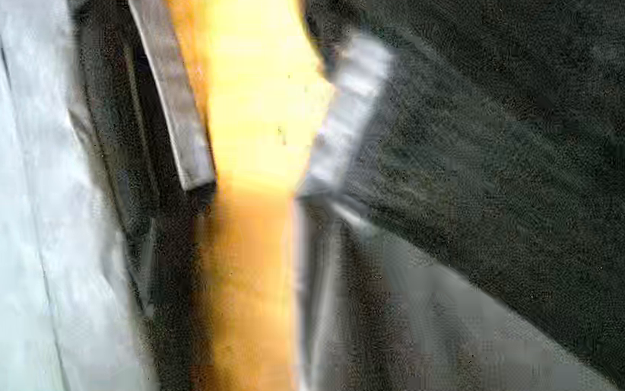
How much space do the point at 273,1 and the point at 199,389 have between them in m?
0.20

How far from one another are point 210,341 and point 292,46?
15.5cm

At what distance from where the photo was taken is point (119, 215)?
0.26 m

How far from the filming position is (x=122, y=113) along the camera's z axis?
0.26 metres

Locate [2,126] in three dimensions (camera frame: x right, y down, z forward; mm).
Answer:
(-182, -39, 308)

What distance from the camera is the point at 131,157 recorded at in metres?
0.26

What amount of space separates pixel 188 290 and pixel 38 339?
104 mm

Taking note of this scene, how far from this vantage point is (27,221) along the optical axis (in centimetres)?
29.9

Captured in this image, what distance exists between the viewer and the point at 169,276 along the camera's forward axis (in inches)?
10.51

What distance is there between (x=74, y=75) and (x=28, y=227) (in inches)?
3.68

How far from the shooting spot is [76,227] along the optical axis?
26.8 centimetres

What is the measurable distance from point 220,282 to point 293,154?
8.5 centimetres

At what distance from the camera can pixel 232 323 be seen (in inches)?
10.51

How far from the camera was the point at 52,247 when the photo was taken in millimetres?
283

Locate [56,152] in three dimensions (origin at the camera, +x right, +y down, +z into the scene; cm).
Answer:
(-13.2, -2.2, 27.0)

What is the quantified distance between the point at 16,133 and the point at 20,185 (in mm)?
28

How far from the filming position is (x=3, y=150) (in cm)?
31.2

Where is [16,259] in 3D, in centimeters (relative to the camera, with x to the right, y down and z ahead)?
(-17.5, 3.5, 31.4)
